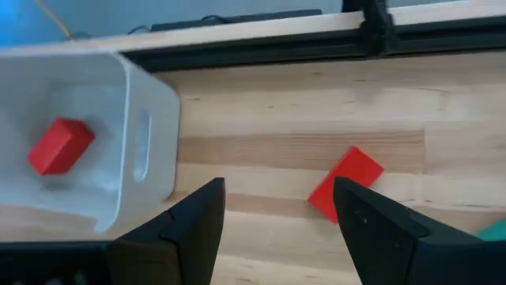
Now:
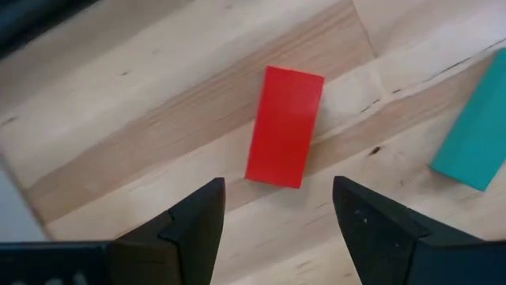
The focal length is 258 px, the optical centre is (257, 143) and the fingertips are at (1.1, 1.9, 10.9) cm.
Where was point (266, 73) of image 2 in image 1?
[350, 149]
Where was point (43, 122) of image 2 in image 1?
[211, 109]
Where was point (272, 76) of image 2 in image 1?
[352, 152]
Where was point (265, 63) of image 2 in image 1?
[351, 143]
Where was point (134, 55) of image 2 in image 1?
[281, 100]
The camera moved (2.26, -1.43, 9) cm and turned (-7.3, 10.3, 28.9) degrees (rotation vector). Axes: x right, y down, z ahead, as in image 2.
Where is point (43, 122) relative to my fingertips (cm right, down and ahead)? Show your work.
Match in image 1: (211, 109)
Lens distortion: small
Corrected for the turn = (211, 109) rotated by (7.3, -10.3, -28.9) degrees = (141, 114)
Shift in x = 141 − 43 = 98 px
Pixels from centre = 141 − 257 = -116 px
Depth = (focal length × move right − pixels from centre × move ahead) ÷ shift = (258 × 2.26 − (-116) × 9) ÷ 98 = (583.08 − (-1044)) ÷ 98 = 1627.08 ÷ 98 = 16.6 cm
Right of the camera ≈ -14.0 cm
Down from the camera ≈ -1.4 cm
From the fingertips = (right, down, depth) − fingertips = (-14.0, -1.4, 16.6) − (1.1, 1.9, 10.9) = (-15.1, -3.3, 5.7) cm
Would the fingertips close on that exact spot? no
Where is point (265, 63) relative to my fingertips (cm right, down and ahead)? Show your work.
Match in image 1: (351, 143)
Lens distortion: small, but the point shifts too little to triangulate reliably
Estimated depth ≈ 15.0 cm
Right of the camera = (x − centre x) × depth ÷ focal length = (265 − 257) × 15.0 ÷ 258 = 0.5 cm
Down from the camera = (y − centre y) × depth ÷ focal length = (63 − 143) × 15.0 ÷ 258 = -4.7 cm
From the fingertips = (right, down, depth) − fingertips = (0.5, -4.7, 15.0) − (1.1, 1.9, 10.9) = (-0.6, -6.6, 4.1) cm
Would the fingertips close on that exact spot? no
